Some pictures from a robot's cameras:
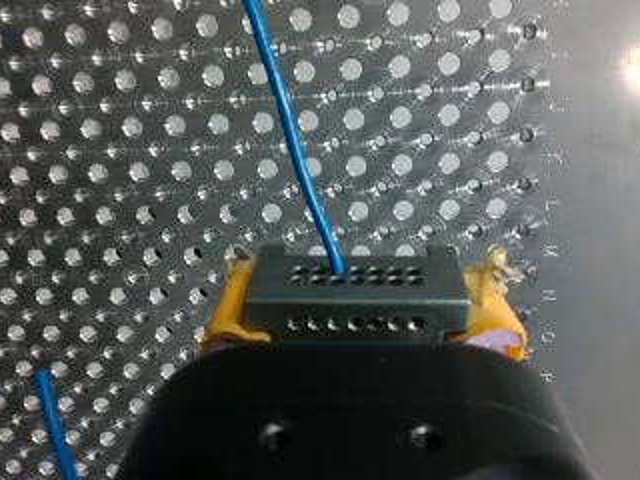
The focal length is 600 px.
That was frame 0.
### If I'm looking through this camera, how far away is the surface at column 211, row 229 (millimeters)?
283

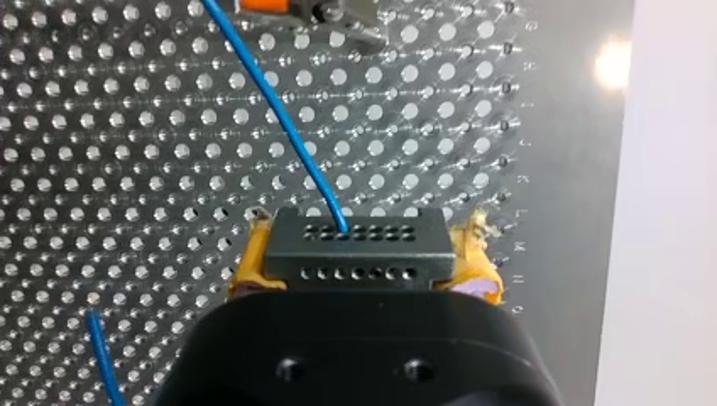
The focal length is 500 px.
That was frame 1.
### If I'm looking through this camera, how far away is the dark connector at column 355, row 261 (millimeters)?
116

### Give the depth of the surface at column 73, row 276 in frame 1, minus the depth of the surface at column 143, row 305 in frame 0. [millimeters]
52

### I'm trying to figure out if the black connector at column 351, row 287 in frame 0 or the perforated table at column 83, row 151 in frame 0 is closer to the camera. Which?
black connector

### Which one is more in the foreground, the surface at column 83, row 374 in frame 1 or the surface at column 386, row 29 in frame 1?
surface at column 386, row 29 in frame 1

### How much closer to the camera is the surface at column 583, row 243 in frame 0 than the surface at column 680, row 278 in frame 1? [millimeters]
49

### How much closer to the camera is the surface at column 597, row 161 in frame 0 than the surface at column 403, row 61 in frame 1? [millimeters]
38

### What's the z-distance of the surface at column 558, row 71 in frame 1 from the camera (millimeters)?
269

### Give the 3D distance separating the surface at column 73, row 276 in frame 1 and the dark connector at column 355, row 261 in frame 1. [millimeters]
308

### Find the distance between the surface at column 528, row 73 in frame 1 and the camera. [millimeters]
272

